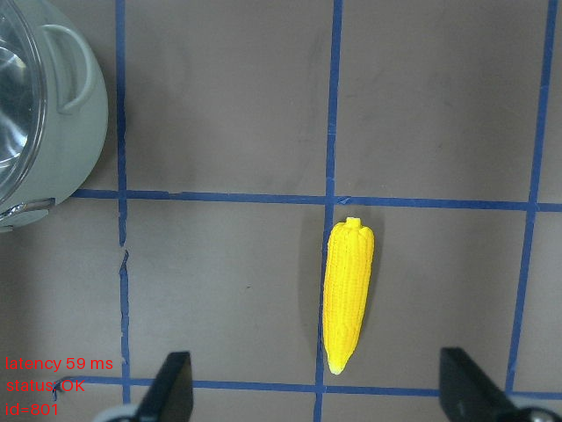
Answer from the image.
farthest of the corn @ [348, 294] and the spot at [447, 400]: The corn @ [348, 294]
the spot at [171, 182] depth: 473 millimeters
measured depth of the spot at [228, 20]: 445 millimeters
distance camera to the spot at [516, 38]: 441 millimeters
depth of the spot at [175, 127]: 463 millimeters
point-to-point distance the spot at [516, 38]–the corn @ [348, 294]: 333 millimeters
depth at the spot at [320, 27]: 444 millimeters
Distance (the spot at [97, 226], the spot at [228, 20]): 279 millimeters
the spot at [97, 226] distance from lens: 482 millimeters
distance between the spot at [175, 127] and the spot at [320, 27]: 195 millimeters
